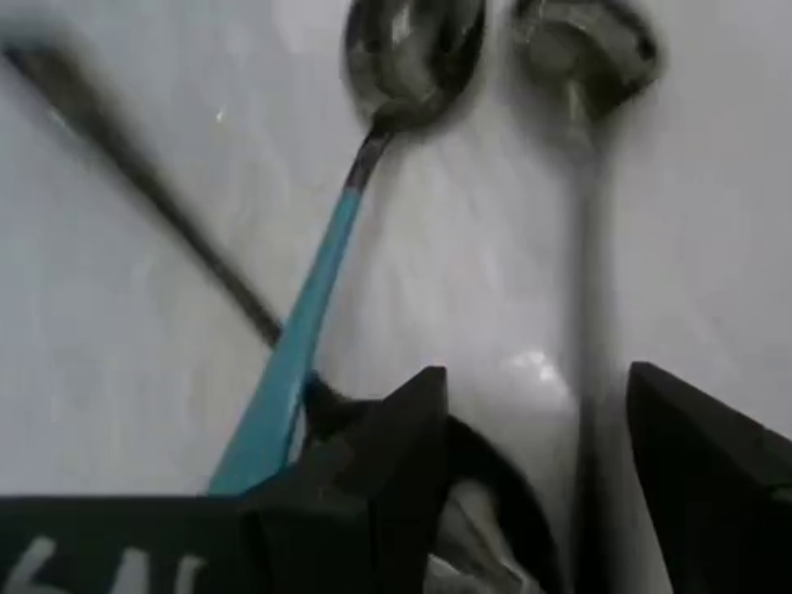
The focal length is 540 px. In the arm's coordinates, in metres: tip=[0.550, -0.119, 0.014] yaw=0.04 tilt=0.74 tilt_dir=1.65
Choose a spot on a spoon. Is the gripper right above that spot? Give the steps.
Spoon: at (413, 38)
Where the gripper would land: (525, 401)
Error right in the image ~ -0.028 m
Error up in the image ~ 0.087 m
Image right, in the arm's axes = (cos(yaw), sin(yaw)) = (cos(0.04), sin(0.04)) = (0.999, 0.040)
Image up, in the arm's axes = (-sin(yaw), cos(yaw)) = (-0.040, 0.999)
Move = error right * image right + error up * image up = -0.028 * (0.999, 0.040) + 0.087 * (-0.040, 0.999) = (-0.031, 0.086) m
Target = tip + move = (0.550, -0.119) + (-0.031, 0.086) = (0.519, -0.033) m
Length of the move = sqrt((-0.031)**2 + 0.086**2) = 0.091 m
Lined up (within 0.02 m)? 0.091 >= 0.02, so no
